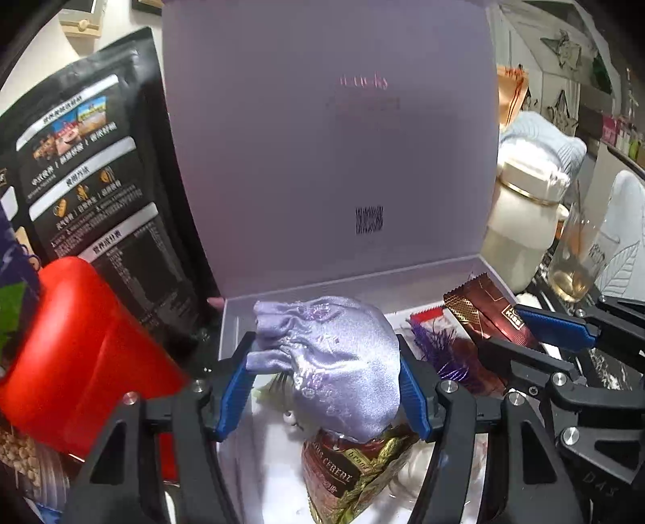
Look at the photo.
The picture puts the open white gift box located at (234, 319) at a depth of 173 mm.
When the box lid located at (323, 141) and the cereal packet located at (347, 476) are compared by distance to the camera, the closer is the cereal packet.
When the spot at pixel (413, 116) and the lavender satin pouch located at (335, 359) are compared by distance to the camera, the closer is the lavender satin pouch located at (335, 359).
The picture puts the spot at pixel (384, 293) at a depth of 197 mm.
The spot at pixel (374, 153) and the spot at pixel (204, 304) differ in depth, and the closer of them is the spot at pixel (374, 153).
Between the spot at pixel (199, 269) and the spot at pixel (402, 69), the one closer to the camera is the spot at pixel (402, 69).
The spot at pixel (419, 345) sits 185 mm from the camera.
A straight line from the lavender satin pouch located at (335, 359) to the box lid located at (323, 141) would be 112 mm long.
